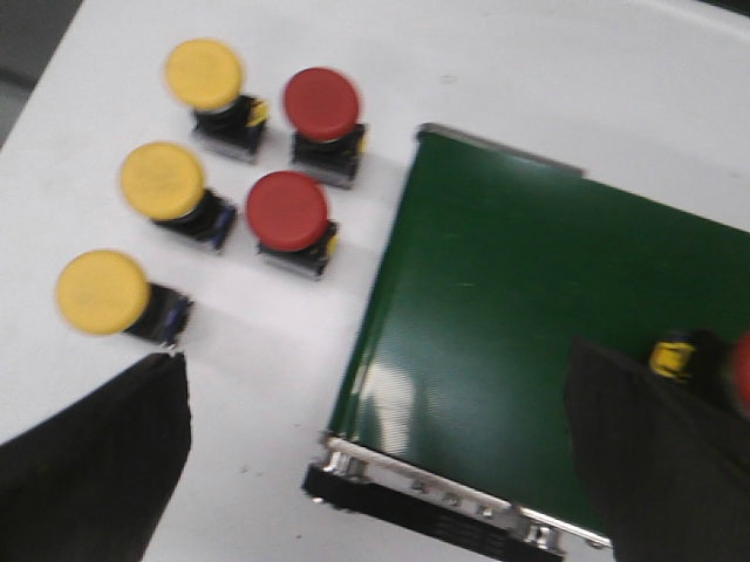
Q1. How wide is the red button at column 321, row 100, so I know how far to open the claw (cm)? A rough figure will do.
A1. approximately 4 cm

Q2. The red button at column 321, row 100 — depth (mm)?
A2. approximately 272 mm

